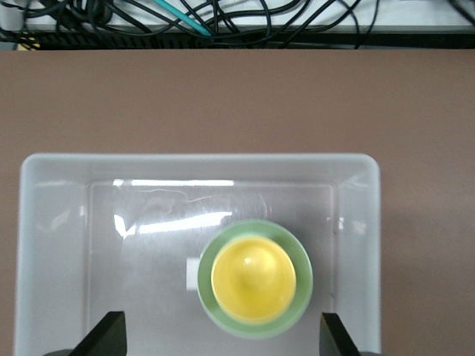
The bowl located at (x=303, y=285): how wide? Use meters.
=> 0.117
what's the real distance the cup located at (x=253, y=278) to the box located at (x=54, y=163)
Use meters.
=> 0.216
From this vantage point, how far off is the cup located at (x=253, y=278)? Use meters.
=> 0.308
